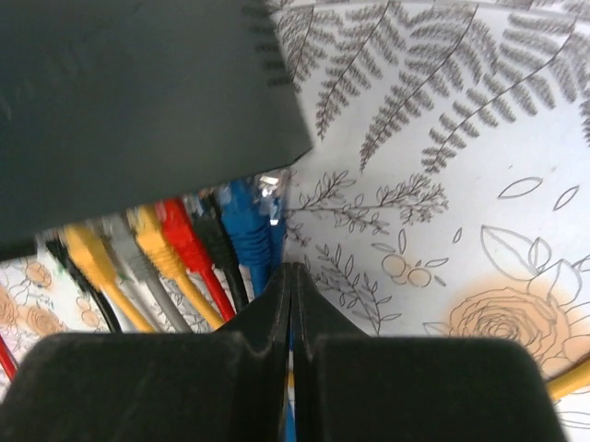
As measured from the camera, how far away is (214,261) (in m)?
0.147

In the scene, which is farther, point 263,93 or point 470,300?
point 470,300

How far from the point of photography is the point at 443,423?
29 mm

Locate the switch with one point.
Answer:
(138,101)

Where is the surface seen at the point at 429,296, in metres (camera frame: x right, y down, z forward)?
(0.051, 0.028, 0.139)

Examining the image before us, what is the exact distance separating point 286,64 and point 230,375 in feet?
0.359

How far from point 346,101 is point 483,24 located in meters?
0.044

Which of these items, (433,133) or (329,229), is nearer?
(433,133)

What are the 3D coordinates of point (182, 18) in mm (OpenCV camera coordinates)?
(-31, -56, 98)

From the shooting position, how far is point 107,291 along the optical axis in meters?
0.180

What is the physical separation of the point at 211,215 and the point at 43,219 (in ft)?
0.216

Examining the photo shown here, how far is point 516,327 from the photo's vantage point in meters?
0.133

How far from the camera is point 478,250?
12.6cm

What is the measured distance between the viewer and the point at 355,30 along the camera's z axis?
0.111m

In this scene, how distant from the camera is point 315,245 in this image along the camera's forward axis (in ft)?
0.474

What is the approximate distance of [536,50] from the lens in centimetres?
9.9

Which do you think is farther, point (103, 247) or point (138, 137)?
point (103, 247)

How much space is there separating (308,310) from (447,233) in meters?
0.063
